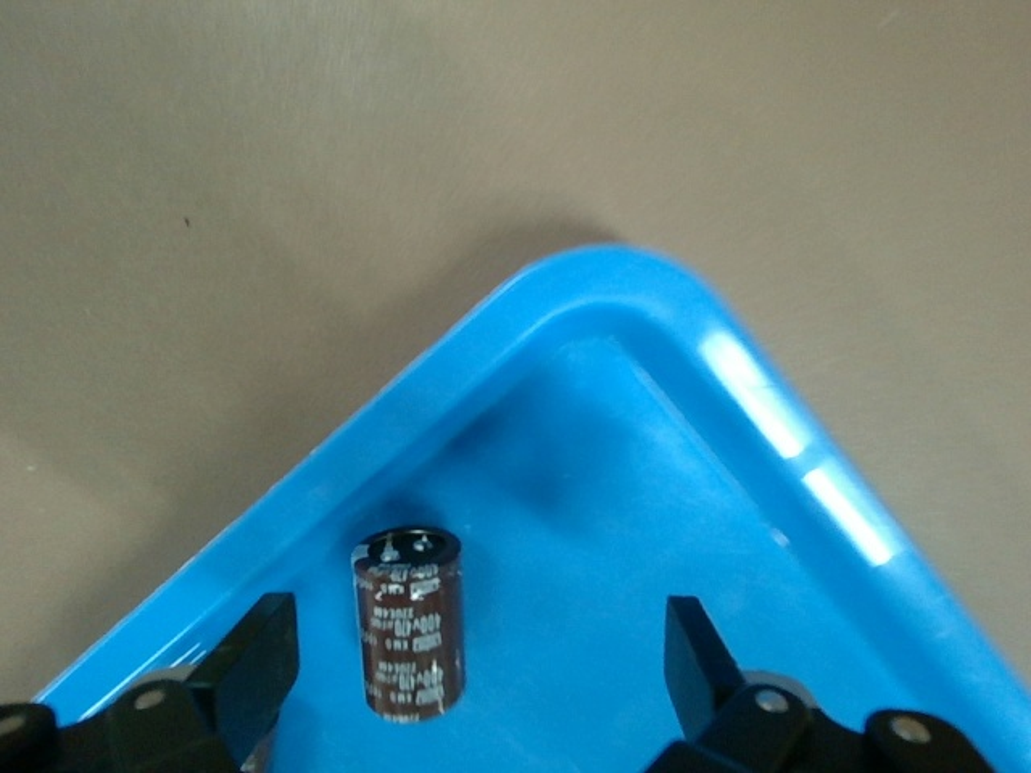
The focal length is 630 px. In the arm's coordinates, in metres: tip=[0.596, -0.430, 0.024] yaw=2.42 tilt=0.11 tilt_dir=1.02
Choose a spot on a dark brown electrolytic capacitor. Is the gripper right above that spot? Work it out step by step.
Dark brown electrolytic capacitor: at (406, 567)
Spot straight below the gripper: (485, 581)
Gap right in the image ≈ -0.017 m
Gap up in the image ≈ 0.021 m
Image right, in the arm's axes = (cos(yaw), sin(yaw)) = (cos(2.42), sin(2.42)) = (-0.751, 0.661)
Image up, in the arm's axes = (-sin(yaw), cos(yaw)) = (-0.661, -0.751)
Move = gap right × image right + gap up × image up = -0.017 × (-0.751, 0.661) + 0.021 × (-0.661, -0.751) = (-0.001, -0.027) m
Target = tip + move = (0.596, -0.430) + (-0.001, -0.027) = (0.595, -0.457) m
Distance to move = √((-0.001)² + (-0.027)²) = 0.027 m
Lined up (within 0.02 m)? 0.027 ≥ 0.02, so no
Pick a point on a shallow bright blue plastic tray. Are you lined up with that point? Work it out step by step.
Shallow bright blue plastic tray: at (617, 458)
Spot straight below the gripper: (485, 581)
Gap right in the image ≈ 0.039 m
Gap up in the image ≈ 0.039 m
Image right, in the arm's axes = (cos(yaw), sin(yaw)) = (cos(2.42), sin(2.42)) = (-0.751, 0.661)
Image up, in the arm's axes = (-sin(yaw), cos(yaw)) = (-0.661, -0.751)
Move = gap right × image right + gap up × image up = 0.039 × (-0.751, 0.661) + 0.039 × (-0.661, -0.751) = (-0.055, -0.004) m
Target = tip + move = (0.596, -0.430) + (-0.055, -0.004) = (0.541, -0.434) m
Distance to move = √((-0.055)² + (-0.004)²) = 0.055 m
Lined up (within 0.02 m)? 0.055 ≥ 0.02, so no
